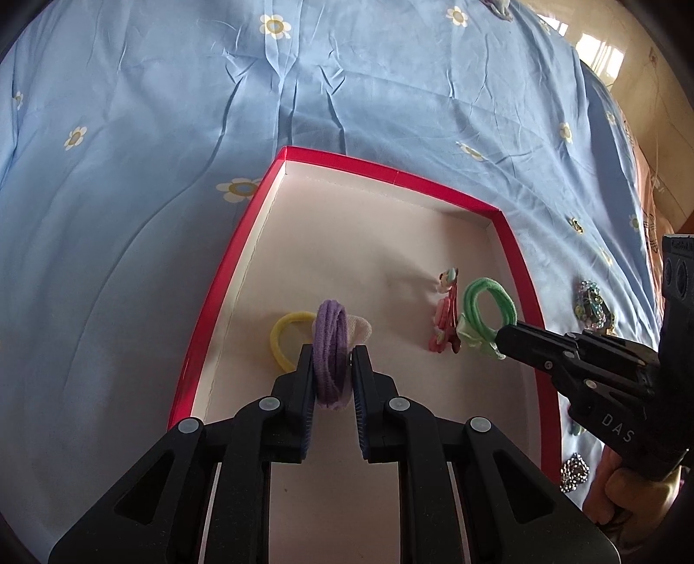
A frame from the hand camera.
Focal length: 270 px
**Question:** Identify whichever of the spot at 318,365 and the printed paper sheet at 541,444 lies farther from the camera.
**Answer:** Printed paper sheet not found.

**Question:** Tell me if the spot at 431,198 is beyond 30 centimetres from the camera. Return a boolean.
**Answer:** False

